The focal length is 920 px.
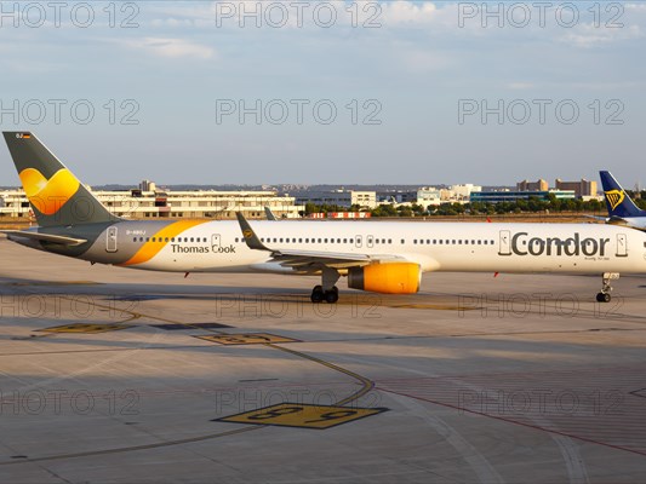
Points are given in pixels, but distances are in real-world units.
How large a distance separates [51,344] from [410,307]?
639 inches

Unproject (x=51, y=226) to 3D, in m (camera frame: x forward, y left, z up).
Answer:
(42.44, 12.54, 0.70)

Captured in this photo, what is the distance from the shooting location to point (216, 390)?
22.2 meters

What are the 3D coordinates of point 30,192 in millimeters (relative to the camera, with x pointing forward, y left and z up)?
(42235, 13417, 2254)

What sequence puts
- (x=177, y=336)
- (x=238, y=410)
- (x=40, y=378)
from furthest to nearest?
(x=177, y=336)
(x=40, y=378)
(x=238, y=410)

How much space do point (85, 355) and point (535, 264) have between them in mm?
22832

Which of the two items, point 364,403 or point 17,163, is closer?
point 364,403

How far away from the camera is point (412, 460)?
1629 centimetres

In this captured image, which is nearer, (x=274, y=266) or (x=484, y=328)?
(x=484, y=328)

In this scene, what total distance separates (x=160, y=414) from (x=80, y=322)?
16010 mm

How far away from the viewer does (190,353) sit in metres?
27.5

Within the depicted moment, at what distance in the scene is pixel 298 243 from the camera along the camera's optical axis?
42361 mm

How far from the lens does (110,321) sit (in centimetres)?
3495

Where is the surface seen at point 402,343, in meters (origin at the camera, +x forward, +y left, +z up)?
(29.92, -2.62, -3.31)

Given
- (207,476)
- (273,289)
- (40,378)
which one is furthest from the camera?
(273,289)

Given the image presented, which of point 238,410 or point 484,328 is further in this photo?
point 484,328

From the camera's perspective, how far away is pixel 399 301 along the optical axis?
41.8 meters

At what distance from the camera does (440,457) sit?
54.1 ft

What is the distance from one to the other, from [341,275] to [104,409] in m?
21.6

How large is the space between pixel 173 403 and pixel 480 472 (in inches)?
314

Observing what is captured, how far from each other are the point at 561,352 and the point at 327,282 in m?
14.6

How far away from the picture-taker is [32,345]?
2888 cm

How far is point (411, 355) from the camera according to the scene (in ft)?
90.4
